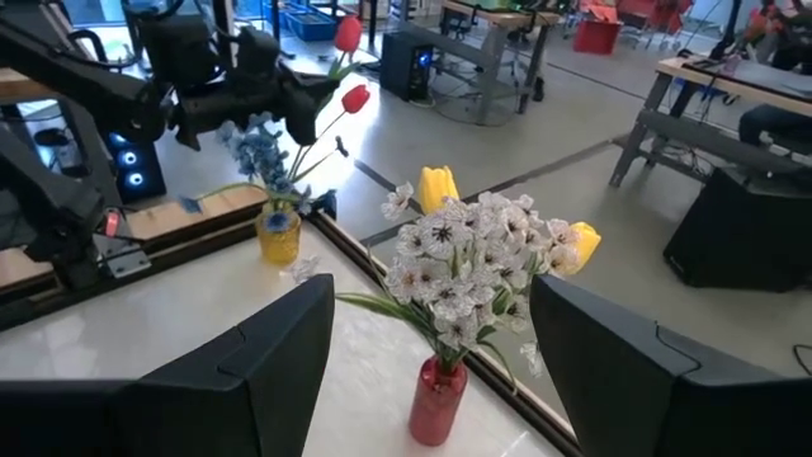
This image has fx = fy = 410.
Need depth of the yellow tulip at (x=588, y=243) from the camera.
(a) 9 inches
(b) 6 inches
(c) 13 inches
c
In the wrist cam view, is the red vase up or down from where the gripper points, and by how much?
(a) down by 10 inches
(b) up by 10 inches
a
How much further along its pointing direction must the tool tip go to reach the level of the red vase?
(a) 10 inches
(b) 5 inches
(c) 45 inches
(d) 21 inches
a
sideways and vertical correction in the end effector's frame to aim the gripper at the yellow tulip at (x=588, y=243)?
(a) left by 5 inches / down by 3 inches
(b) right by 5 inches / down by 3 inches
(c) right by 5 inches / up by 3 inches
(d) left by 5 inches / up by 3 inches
b
